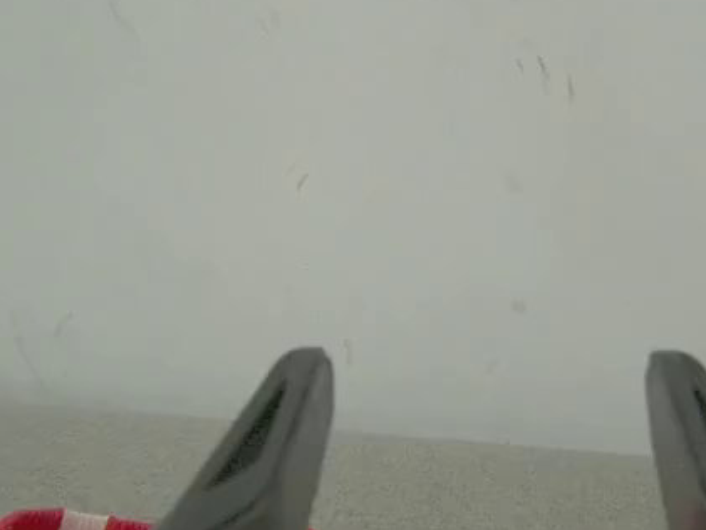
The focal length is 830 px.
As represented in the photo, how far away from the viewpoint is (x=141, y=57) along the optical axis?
1.984ft

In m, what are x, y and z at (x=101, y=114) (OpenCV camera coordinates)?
(-0.171, -0.103, 0.625)

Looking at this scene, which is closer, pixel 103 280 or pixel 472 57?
pixel 472 57

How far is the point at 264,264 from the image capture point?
61.2 centimetres

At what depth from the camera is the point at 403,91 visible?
21.84 inches

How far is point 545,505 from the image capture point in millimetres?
397

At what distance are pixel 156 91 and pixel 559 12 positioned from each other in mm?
278

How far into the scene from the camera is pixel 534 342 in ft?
1.845

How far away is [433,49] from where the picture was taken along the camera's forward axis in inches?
21.37

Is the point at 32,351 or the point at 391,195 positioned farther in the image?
the point at 32,351

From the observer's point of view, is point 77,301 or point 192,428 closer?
point 192,428

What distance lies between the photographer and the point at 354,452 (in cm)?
46.5

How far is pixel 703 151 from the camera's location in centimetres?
50.2

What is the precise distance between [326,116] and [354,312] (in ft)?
0.447

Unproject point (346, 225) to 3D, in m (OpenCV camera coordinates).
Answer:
(-0.003, -0.027, 0.586)

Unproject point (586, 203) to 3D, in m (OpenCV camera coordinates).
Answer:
(0.153, -0.041, 0.532)

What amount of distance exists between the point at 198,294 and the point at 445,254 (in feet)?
0.619

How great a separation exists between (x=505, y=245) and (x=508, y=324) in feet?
0.182

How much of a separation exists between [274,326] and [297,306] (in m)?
0.025

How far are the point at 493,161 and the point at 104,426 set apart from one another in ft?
0.953

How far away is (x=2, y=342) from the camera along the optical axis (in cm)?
70.1
